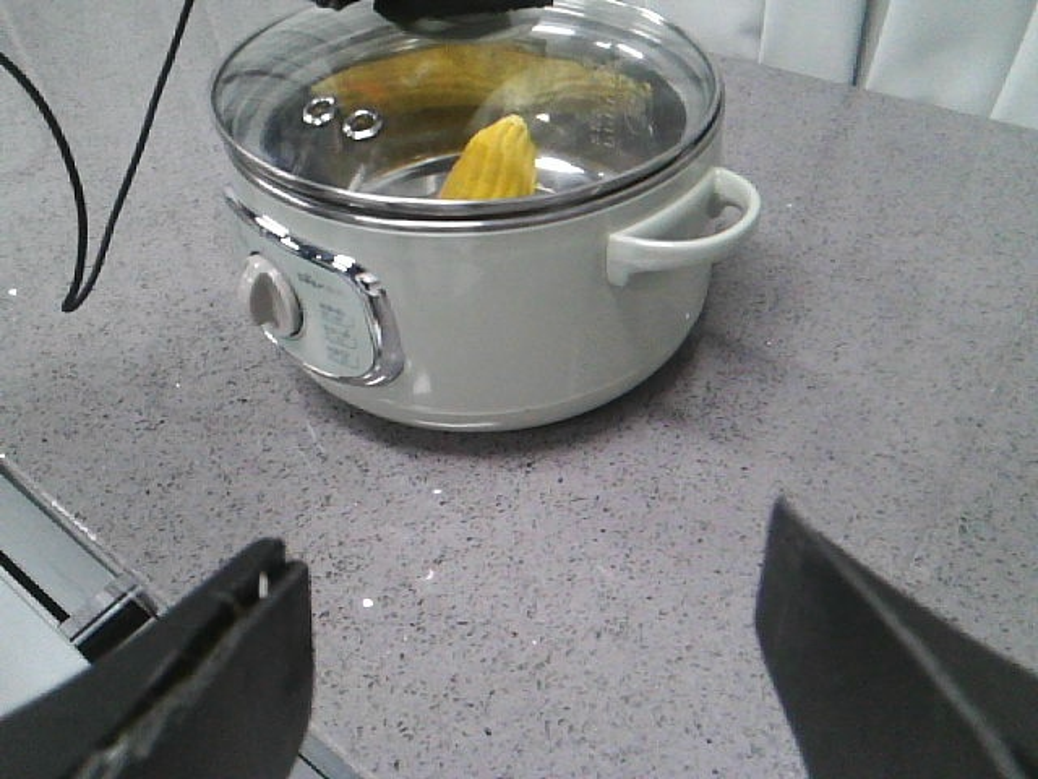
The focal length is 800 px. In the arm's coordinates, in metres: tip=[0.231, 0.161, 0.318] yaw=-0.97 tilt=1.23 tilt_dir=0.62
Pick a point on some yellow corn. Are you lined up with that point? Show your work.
Yellow corn: at (498, 77)
Going straight down, the gripper lands: below the picture
Offset right in the picture ~ -0.019 m
Offset up in the picture ~ 0.409 m
Picture right, in the arm's axes = (cos(yaw), sin(yaw)) = (cos(-0.97), sin(-0.97)) = (0.565, -0.825)
Picture up, in the arm's axes = (-sin(yaw), cos(yaw)) = (0.825, 0.565)
Move = offset right * picture right + offset up * picture up = -0.019 * (0.565, -0.825) + 0.409 * (0.825, 0.565) = (0.327, 0.247) m
Goal = tip + move = (0.231, 0.161) + (0.327, 0.247) = (0.558, 0.408) m
Distance to move = sqrt(0.327**2 + 0.247**2) = 0.410 m
Lined up (within 0.02 m)? 0.410 >= 0.02, so no
